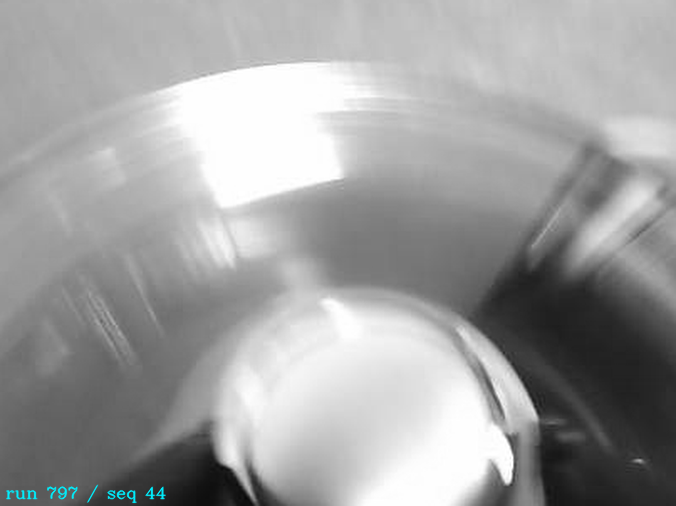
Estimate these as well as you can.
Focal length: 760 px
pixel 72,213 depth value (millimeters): 211
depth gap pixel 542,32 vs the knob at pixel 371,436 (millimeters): 302
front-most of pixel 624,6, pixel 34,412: pixel 34,412
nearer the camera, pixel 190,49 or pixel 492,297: pixel 492,297
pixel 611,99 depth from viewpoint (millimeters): 402
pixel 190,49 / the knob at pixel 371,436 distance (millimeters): 335
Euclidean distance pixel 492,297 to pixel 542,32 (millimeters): 254
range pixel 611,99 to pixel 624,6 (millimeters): 73
